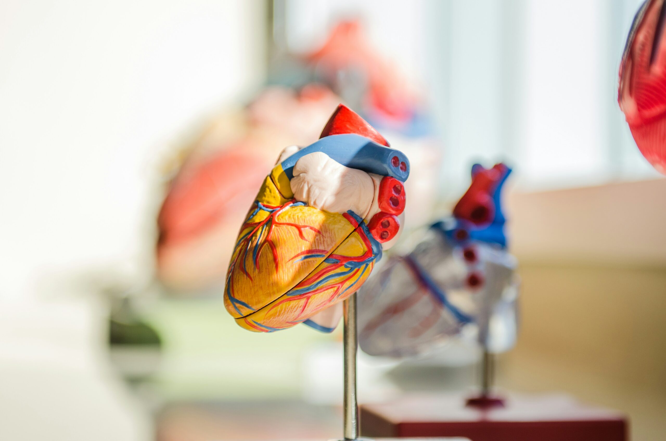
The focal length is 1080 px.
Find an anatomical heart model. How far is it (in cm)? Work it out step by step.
Position in the image: (316, 228)
Endpoints: (250, 328), (378, 134)
Size in pixels = √((378 − 250)² + (328 − 134)²) = 232 px
True size ≈ 12.1 cm
Depth = focal length × true size / size in pixels = 1080 × 12.1 / 232 = 56.3 cm
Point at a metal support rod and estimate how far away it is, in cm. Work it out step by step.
Position in the image: (487, 373)
Endpoints: (486, 396), (487, 350)
Size in pixels = √((487 − 486)² + (396 − 350)²) = 46 px
True size ≈ 3.4 cm
Depth = focal length × true size / size in pixels = 1080 × 3.4 / 46 = 79.8 cm
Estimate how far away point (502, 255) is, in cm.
73.8
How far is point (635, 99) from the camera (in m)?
0.580
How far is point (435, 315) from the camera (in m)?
0.713
